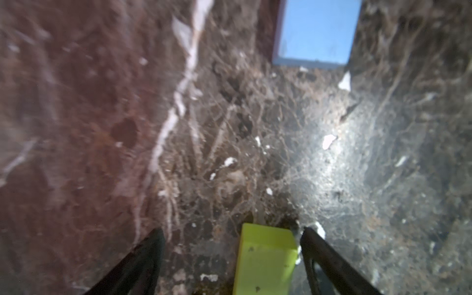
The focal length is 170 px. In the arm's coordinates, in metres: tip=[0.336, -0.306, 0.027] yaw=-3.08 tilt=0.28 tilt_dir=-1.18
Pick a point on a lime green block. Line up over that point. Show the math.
Lime green block: at (268, 255)
Spot straight below the gripper: (233, 226)
Error right in the picture ~ 0.020 m
Error up in the picture ~ -0.003 m
Picture right, in the arm's axes = (cos(yaw), sin(yaw)) = (cos(-3.08), sin(-3.08)) = (-0.998, -0.062)
Picture up, in the arm's axes = (-sin(yaw), cos(yaw)) = (0.062, -0.998)
Move = error right * picture right + error up * picture up = 0.020 * (-0.998, -0.062) + (-0.003) * (0.062, -0.998) = (-0.020, 0.002) m
Target = tip + move = (0.336, -0.306) + (-0.020, 0.002) = (0.316, -0.304) m
Distance to move = sqrt((-0.020)**2 + 0.002**2) = 0.02010 m
Lined up already (within 0.02 m)? 0.02010 >= 0.02, so no
